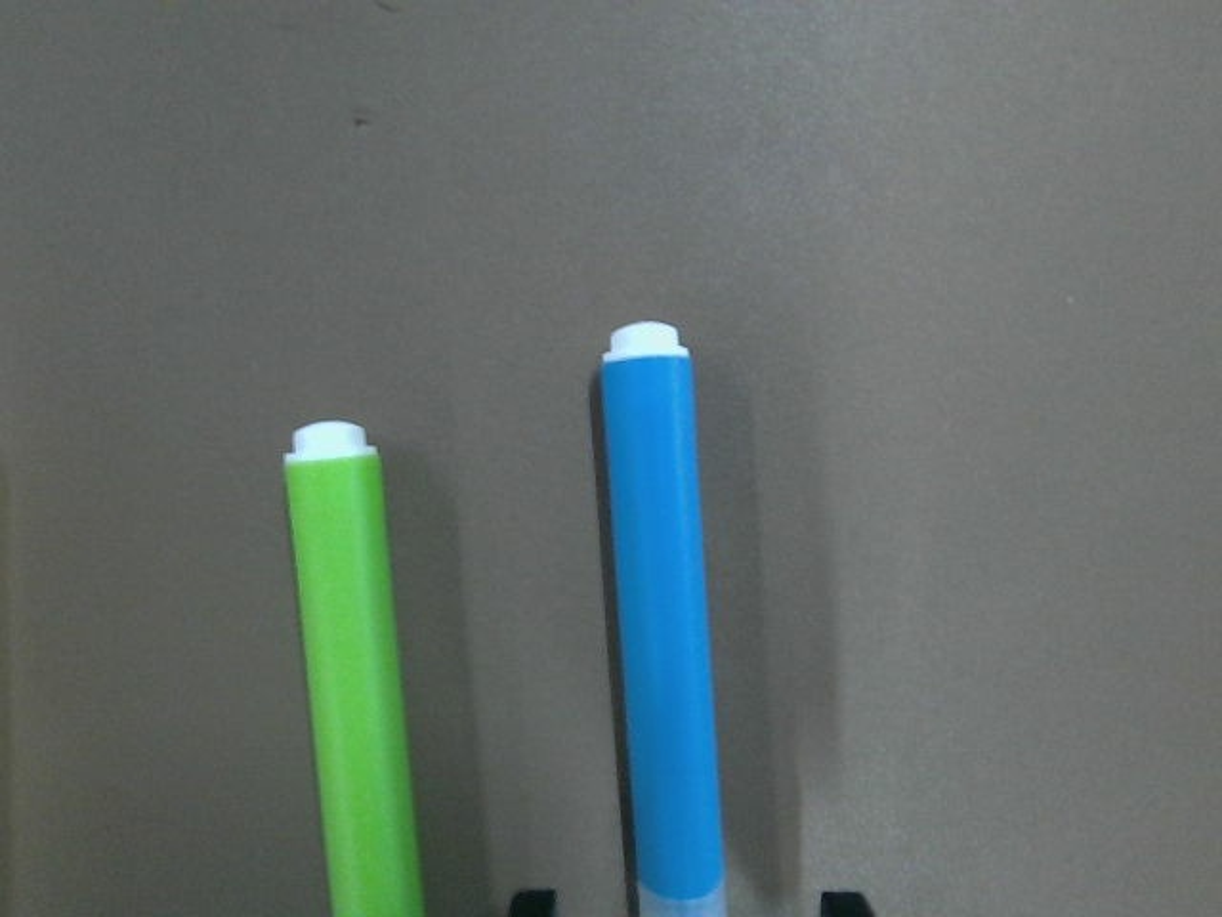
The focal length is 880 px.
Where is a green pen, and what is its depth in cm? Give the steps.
Position in the image: (354, 671)
Edge pixels: (306, 676), (397, 666)
Size in the image = √((397 - 306)² + (676 - 666)²) = 92 px
True size ≈ 1.6 cm
Distance from the camera = focal length × true size / size in the image = 880 × 1.6 / 92 = 15.3 cm
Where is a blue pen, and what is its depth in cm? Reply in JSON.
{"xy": [657, 610], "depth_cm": 15.1}
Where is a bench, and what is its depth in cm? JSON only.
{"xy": [953, 285], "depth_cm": 16.8}
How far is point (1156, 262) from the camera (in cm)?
17.0
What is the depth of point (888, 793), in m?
0.169
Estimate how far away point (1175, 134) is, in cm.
17.0
